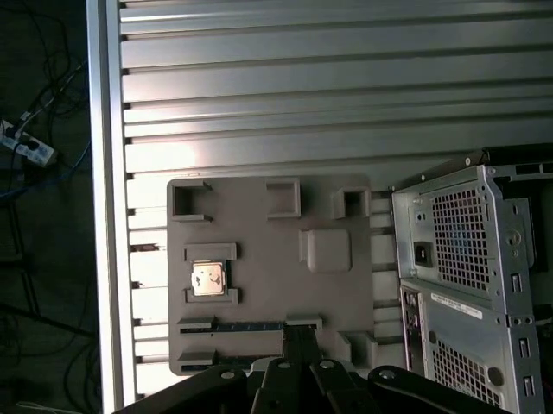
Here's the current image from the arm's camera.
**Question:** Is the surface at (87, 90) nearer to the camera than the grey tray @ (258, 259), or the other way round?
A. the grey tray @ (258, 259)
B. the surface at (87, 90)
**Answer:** A

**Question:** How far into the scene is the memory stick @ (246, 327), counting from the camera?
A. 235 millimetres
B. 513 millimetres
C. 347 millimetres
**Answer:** C

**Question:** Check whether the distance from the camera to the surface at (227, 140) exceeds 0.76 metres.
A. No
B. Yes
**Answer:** A

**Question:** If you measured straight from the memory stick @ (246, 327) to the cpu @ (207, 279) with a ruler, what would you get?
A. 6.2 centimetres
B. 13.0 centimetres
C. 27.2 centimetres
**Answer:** A

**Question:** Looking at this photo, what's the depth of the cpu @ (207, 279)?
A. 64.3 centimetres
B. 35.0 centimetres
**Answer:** B

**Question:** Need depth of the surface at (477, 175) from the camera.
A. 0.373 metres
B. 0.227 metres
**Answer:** B

